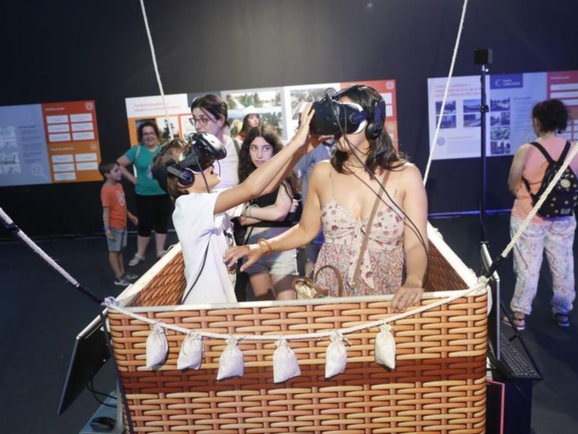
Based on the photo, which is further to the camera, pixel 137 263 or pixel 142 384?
pixel 137 263

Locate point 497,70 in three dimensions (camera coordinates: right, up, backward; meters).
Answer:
(2.49, 1.75, -6.60)

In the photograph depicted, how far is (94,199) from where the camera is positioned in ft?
23.7

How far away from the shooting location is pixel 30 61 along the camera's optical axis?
7.02m

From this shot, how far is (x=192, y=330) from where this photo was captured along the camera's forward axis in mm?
1370

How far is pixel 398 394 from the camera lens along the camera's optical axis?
1388mm

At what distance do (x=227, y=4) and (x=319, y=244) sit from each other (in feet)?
11.3

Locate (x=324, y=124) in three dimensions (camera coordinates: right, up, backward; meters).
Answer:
(0.09, 0.25, -1.49)

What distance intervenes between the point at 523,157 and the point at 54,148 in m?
5.86

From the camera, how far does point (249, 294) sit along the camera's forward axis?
172 inches

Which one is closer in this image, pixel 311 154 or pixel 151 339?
pixel 151 339

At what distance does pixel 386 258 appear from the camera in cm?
180

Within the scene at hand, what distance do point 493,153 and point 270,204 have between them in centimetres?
469

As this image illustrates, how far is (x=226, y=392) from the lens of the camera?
4.66ft

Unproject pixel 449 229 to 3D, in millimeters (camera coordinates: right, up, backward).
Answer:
(1822, -138, -6296)

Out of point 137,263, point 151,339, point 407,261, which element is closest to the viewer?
point 151,339

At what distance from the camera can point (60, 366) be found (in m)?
3.54

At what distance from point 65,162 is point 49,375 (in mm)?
4344

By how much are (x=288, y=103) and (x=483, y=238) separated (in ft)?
14.9

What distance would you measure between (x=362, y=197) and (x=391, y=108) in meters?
5.22

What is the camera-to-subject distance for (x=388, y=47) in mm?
6613

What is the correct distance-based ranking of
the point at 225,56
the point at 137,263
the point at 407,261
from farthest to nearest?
the point at 225,56 → the point at 137,263 → the point at 407,261

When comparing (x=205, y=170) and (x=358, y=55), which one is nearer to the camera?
(x=205, y=170)
